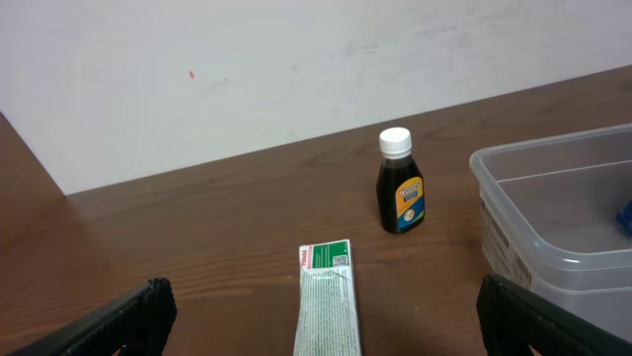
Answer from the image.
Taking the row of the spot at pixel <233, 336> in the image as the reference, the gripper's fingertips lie above it.
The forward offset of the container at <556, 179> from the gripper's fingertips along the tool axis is 17.9 centimeters.
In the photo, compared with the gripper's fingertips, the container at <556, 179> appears higher.
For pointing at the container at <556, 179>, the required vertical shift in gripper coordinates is down.
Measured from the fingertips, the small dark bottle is 23.8 centimeters away.
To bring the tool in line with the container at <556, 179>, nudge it right.
